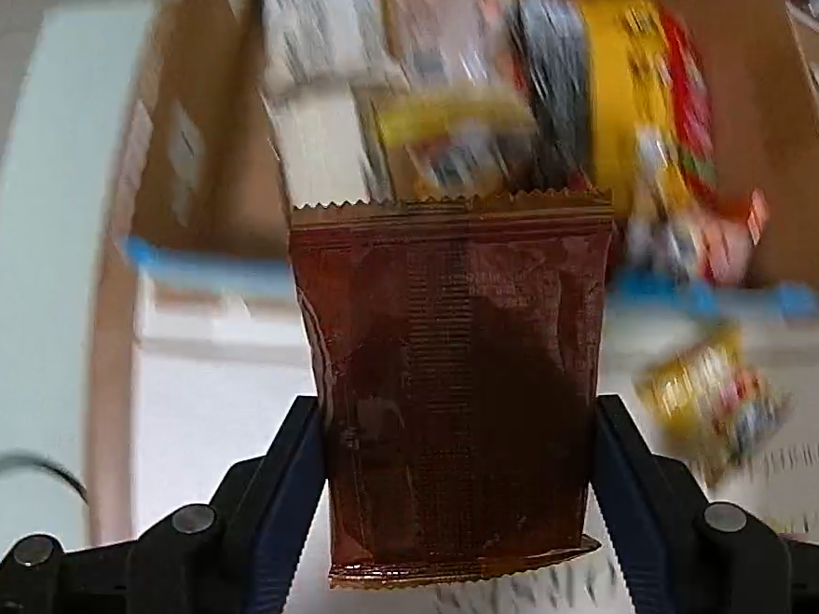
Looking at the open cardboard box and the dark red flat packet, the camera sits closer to the dark red flat packet.
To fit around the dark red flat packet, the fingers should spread 5.3 centimeters.
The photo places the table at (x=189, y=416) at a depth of 30.2 centimeters.
